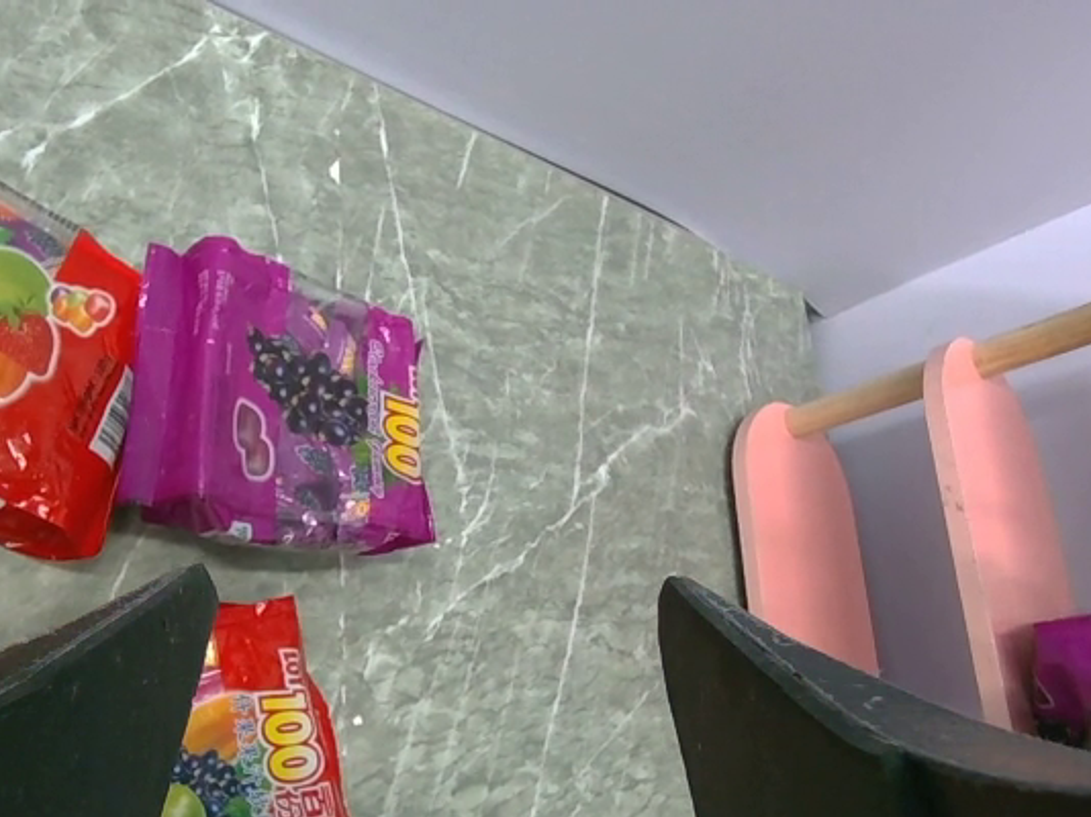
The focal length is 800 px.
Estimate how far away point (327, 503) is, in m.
0.408
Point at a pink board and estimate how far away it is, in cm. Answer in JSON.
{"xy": [1012, 577], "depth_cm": 57.2}
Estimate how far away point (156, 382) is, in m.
0.372
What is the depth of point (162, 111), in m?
0.471
